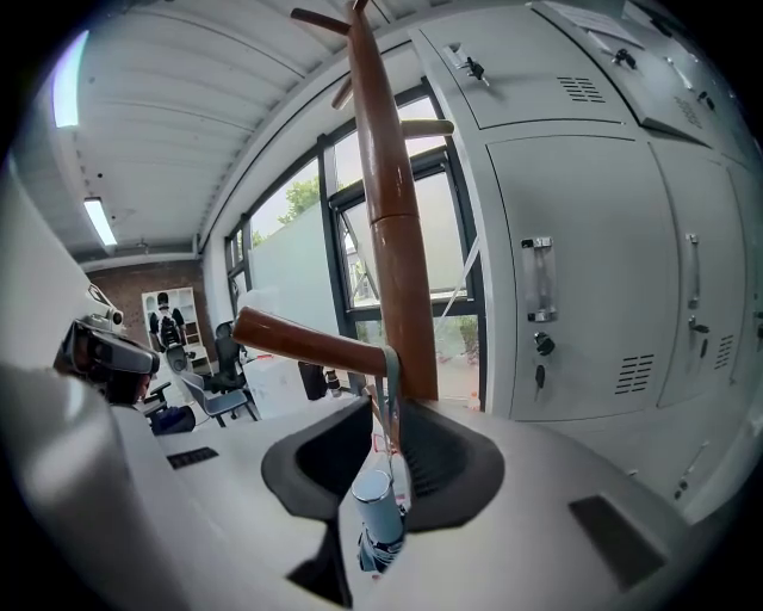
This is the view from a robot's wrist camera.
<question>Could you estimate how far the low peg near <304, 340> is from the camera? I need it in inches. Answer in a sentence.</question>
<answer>Measured from the camera, the low peg near <304, 340> is 3.1 inches away.</answer>
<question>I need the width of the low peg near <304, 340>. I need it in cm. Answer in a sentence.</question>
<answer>The physical width of the low peg near <304, 340> comes out to 1.6 centimeters.</answer>
